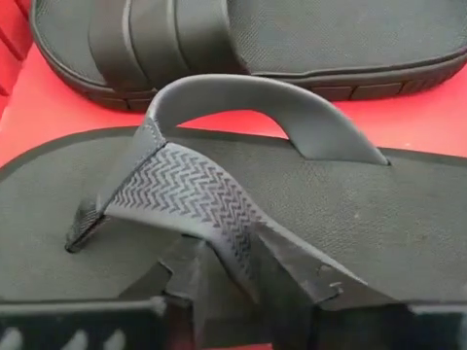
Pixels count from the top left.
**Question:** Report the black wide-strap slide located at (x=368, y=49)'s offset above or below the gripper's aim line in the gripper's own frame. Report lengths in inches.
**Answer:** Up 2.5 inches

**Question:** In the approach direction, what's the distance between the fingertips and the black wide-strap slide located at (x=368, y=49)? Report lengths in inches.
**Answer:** 3.3 inches

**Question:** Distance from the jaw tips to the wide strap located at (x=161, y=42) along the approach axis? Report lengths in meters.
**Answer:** 0.063 meters

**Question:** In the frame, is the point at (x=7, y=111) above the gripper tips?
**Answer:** Yes

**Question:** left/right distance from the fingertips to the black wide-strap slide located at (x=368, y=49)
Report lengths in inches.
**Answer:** Right 3.1 inches

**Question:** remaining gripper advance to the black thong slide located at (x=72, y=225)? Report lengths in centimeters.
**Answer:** 2.4 centimeters

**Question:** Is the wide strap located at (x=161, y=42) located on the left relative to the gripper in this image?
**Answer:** Yes

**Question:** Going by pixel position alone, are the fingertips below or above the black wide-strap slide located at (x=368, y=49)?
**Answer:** Below

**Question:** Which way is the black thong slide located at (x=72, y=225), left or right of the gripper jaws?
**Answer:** Left

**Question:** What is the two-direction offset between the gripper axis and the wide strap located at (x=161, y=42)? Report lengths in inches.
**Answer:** Left 1.1 inches; up 2.6 inches

